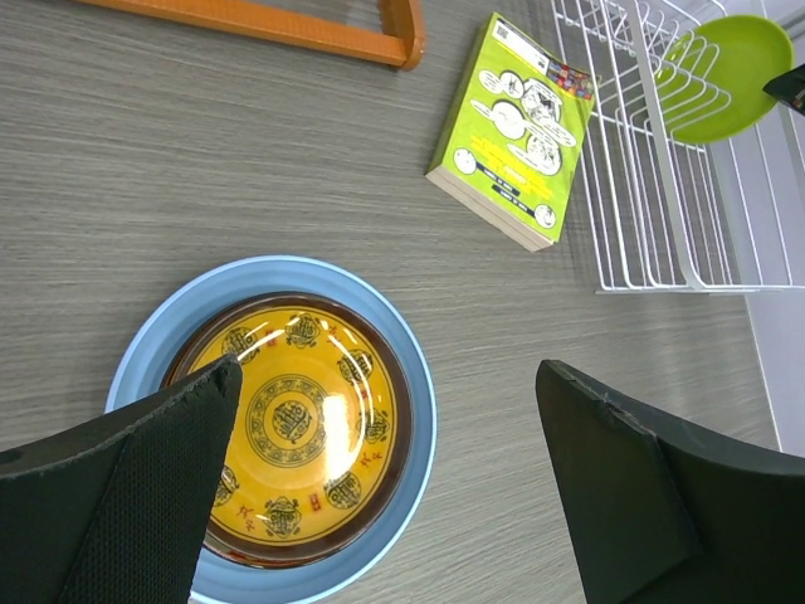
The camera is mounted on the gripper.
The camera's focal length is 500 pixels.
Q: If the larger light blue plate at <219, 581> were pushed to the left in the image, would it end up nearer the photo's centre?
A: no
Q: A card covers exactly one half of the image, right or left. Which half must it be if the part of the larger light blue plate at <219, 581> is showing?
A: right
